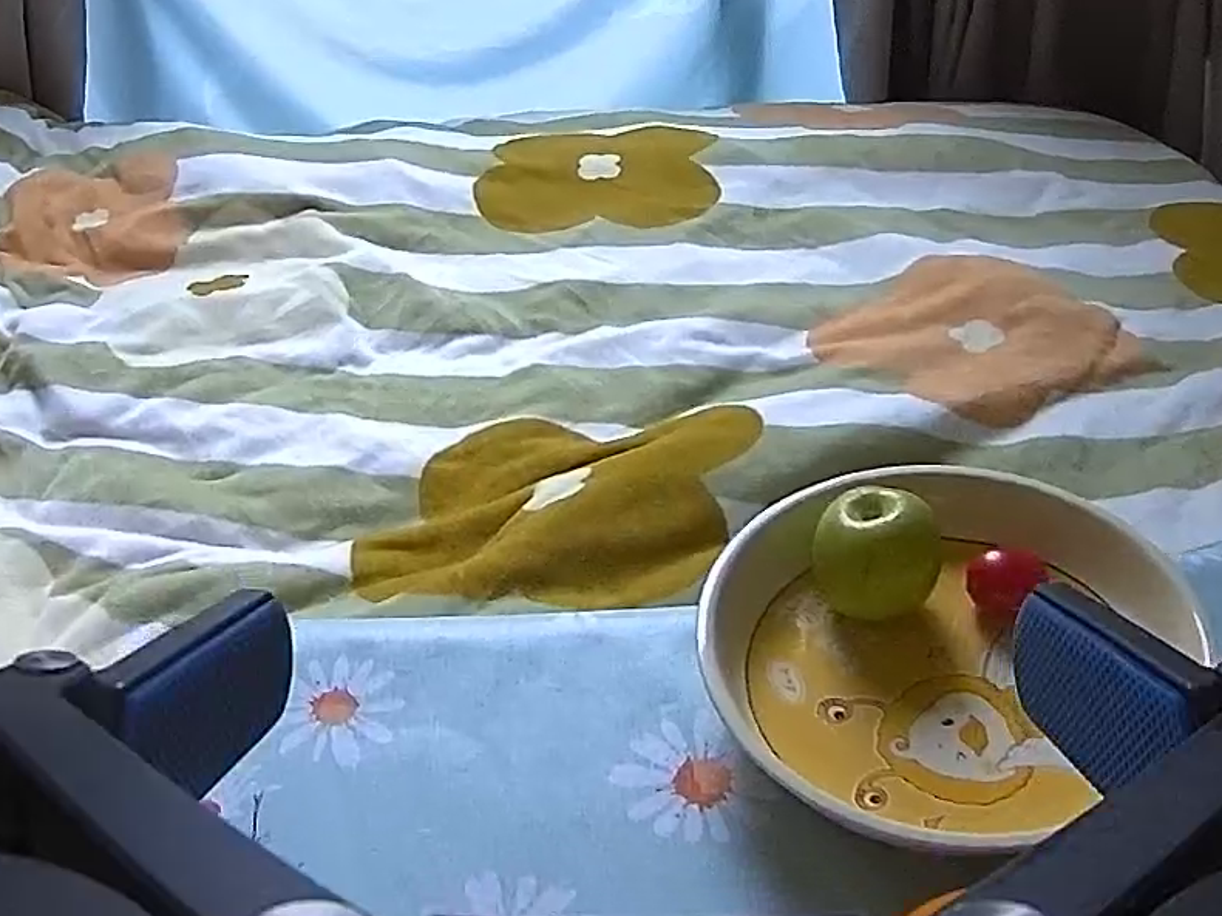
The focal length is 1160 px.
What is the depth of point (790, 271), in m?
1.093
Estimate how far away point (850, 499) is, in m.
0.450
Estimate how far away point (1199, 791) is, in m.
0.076
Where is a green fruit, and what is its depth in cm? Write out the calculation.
Location: (879, 547)
Opposite edges: (876, 485), (876, 620)
Size in pixels = 620 − 485 = 135 px
Real size ≈ 5.4 cm
Depth = focal length × real size ÷ size in pixels = 1160 × 5.4 ÷ 135 = 46.4 cm
